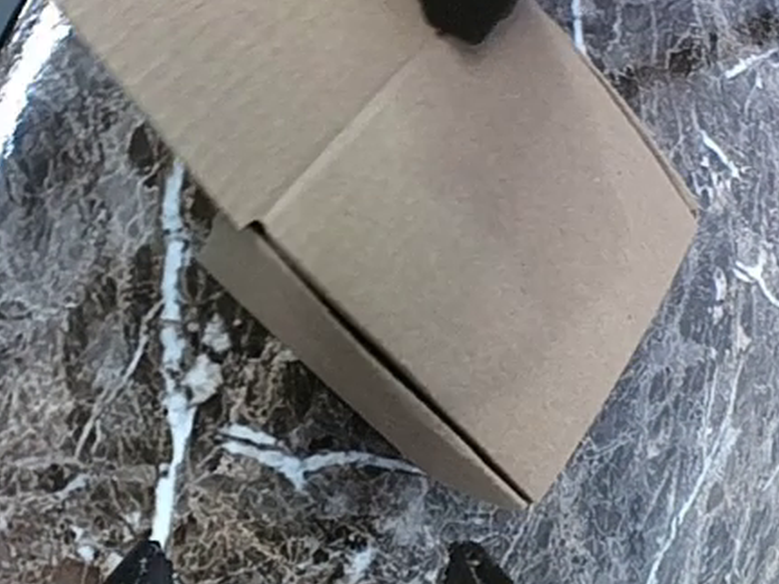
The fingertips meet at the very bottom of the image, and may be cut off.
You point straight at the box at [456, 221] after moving 3.1 cm right and 3.8 cm up.
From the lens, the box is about 13.2 cm away.
